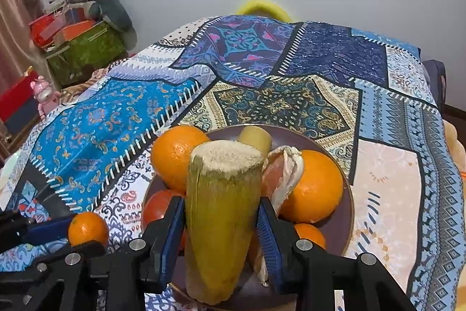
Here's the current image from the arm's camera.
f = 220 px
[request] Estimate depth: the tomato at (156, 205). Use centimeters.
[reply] approximately 15.9 cm
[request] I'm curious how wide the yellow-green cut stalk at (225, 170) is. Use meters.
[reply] approximately 0.035 m
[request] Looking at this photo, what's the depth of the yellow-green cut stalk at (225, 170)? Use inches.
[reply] approximately 3.7 in
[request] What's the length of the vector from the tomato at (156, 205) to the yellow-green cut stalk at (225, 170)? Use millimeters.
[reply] approximately 89 mm
